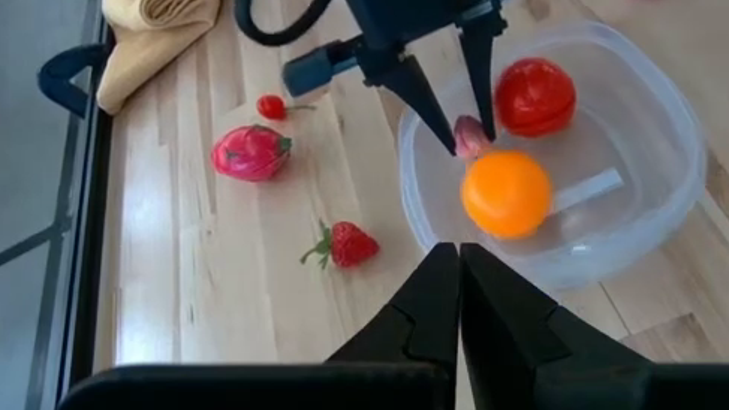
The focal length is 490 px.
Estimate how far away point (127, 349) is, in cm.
39.9
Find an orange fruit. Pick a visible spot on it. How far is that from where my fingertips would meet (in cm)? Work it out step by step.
Where the fingertips would meet: at (466, 268), depth: about 11.0 cm
Orange fruit: at (505, 187), depth: about 28.6 cm
Forward = object depth - fingertip depth = 28.6 - 11.0 = 17.6 cm
Right of the fingertips: about 3.9 cm
Down from the fingertips: about -1.7 cm
Total distance = sqrt(forward^2 + right^2 + down^2) = sqrt(17.6^2 + 3.9^2 + (-1.7)^2) = 18.1 cm
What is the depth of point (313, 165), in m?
0.409
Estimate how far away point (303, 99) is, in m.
0.450
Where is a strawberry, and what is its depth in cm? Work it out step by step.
Location: (346, 244)
Opposite edges: (340, 222), (340, 267)
Apparent size = 267 - 222 = 45 px
Actual size: about 3.2 cm
Distance from the camera = focal length * actual size / apparent size = 490 * 3.2 / 45 = 34.8 cm
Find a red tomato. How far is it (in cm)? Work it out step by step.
Location: (535, 96)
Opposite edges: (496, 98), (577, 98)
Apparent size = 577 - 496 = 81 px
Actual size: about 5.1 cm
Distance from the camera = focal length * actual size / apparent size = 490 * 5.1 / 81 = 30.9 cm
